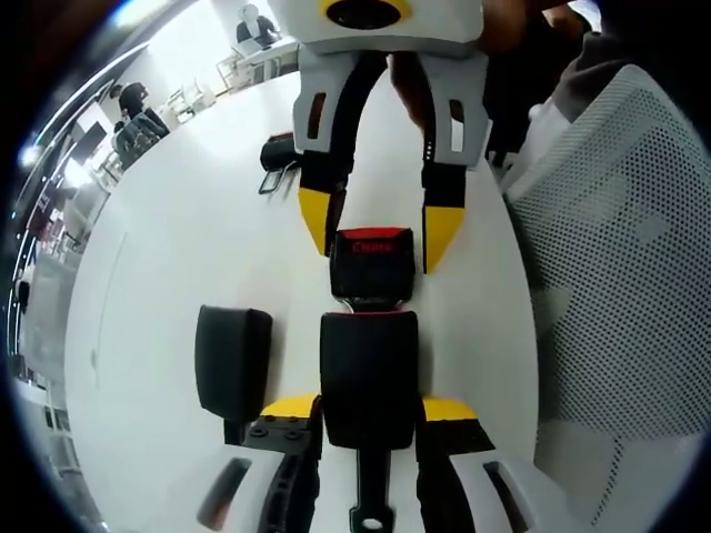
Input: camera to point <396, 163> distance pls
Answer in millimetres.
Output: 192 millimetres
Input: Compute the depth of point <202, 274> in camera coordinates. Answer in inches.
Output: 7.0 inches
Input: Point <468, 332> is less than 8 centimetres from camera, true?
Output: no
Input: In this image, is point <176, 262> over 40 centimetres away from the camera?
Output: no
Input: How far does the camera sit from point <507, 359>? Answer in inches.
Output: 5.0 inches
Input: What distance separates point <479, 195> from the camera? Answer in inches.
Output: 6.7 inches
